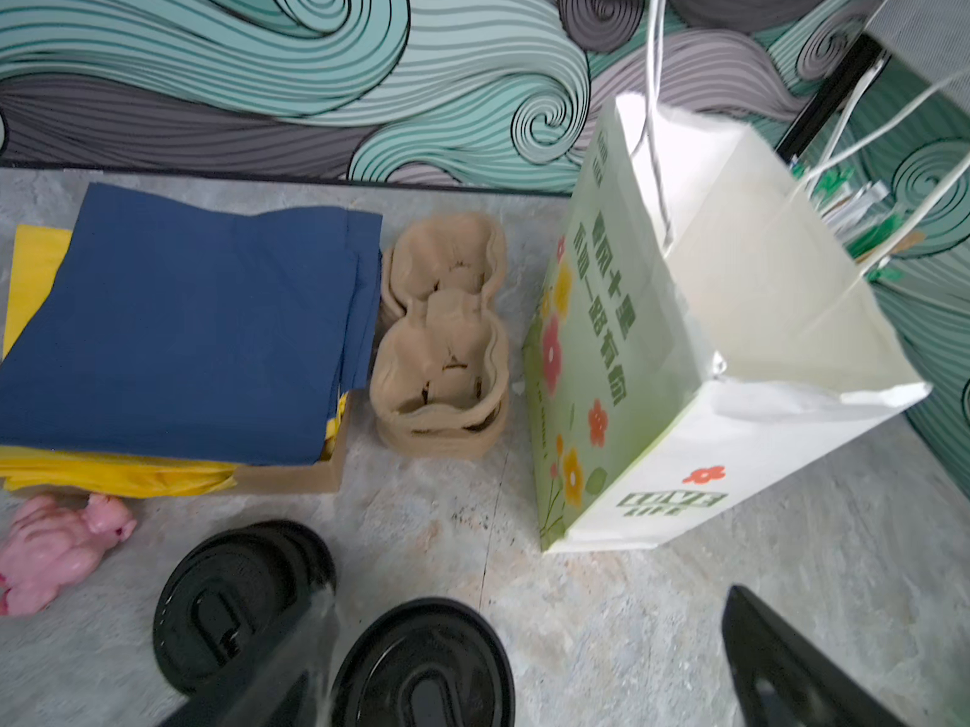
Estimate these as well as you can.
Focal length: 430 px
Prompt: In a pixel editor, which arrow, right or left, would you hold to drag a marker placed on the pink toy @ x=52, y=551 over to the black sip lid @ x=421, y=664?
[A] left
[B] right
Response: [B] right

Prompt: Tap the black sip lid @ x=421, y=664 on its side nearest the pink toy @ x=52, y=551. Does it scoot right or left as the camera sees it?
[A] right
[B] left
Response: [A] right

